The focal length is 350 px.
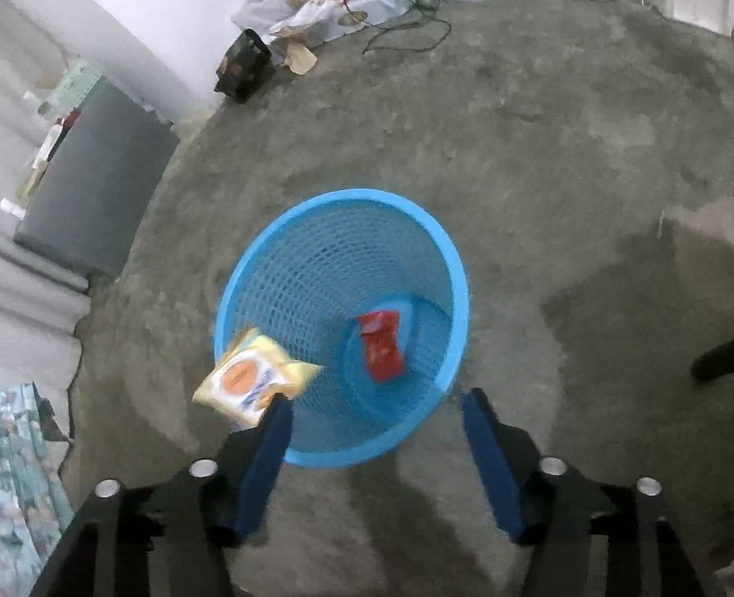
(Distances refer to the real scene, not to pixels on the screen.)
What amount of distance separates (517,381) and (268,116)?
876 mm

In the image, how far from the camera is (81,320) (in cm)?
102.2

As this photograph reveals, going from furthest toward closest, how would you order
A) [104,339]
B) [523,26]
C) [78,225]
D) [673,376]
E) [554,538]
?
[104,339], [78,225], [523,26], [673,376], [554,538]

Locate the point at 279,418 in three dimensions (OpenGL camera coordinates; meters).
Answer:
(-0.026, -0.035, -0.098)

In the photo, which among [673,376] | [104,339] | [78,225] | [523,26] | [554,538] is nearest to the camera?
[554,538]

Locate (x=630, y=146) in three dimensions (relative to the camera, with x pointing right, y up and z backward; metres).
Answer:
(0.429, 0.255, -0.417)

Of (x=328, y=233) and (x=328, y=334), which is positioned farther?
(x=328, y=334)

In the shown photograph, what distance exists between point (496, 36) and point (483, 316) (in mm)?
680

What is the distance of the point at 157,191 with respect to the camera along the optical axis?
100.4cm

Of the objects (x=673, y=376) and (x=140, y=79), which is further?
(x=140, y=79)

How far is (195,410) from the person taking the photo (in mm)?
609

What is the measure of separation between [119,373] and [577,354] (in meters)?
1.033

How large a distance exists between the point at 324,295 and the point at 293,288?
1.93 inches

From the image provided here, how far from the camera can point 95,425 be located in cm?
78.2

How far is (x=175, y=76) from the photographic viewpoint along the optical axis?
0.884 metres

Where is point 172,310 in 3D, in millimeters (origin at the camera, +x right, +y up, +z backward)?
(-457, -24, -737)

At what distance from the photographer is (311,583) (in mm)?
407

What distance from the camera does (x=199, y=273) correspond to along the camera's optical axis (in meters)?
0.728

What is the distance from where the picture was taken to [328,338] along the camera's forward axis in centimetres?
46.6

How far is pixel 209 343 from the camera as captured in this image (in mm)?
643

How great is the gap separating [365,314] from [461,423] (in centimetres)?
19.7

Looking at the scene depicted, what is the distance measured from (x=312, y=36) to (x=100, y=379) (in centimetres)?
123.9

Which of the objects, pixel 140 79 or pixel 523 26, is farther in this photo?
pixel 140 79
